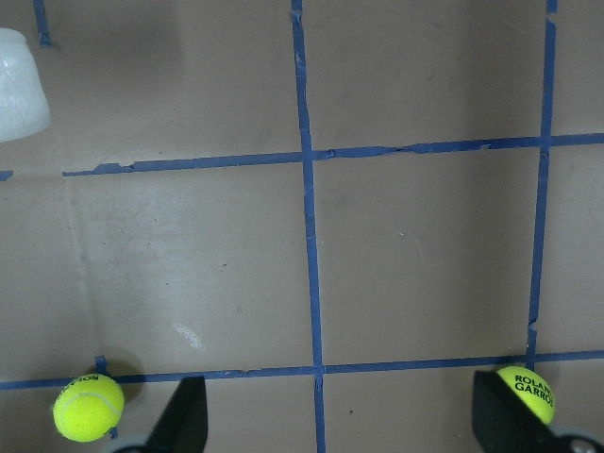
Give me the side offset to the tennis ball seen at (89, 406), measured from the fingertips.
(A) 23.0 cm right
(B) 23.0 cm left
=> B
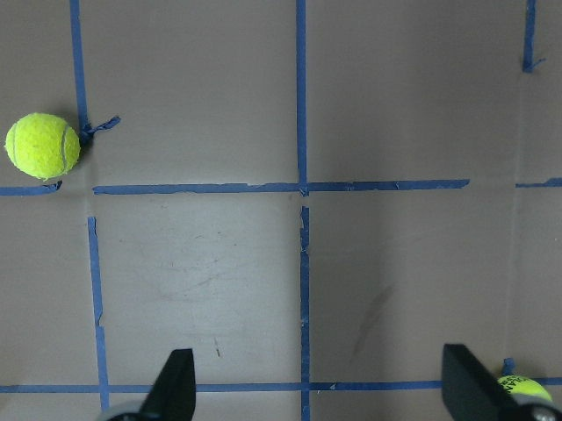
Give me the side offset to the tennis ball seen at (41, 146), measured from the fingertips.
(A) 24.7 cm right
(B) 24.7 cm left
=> B
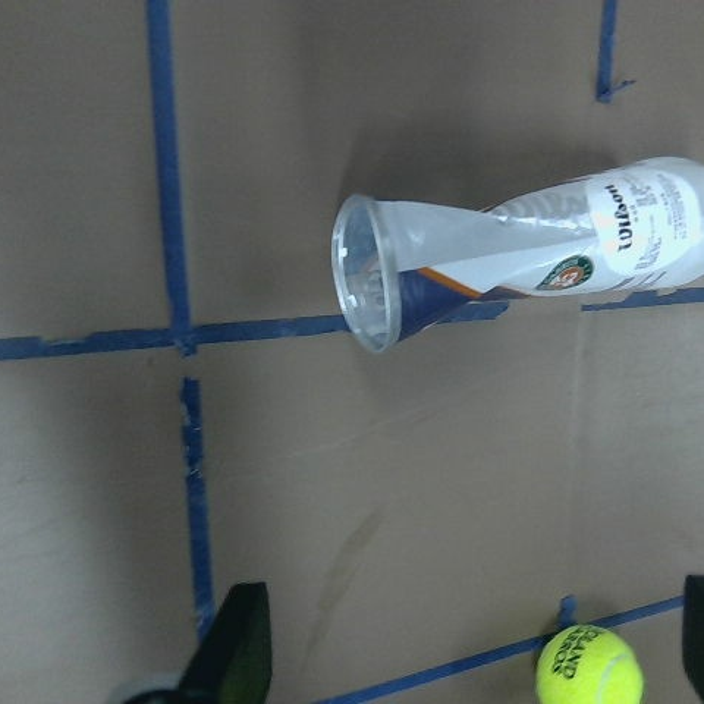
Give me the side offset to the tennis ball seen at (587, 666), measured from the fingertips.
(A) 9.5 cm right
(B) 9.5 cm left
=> A
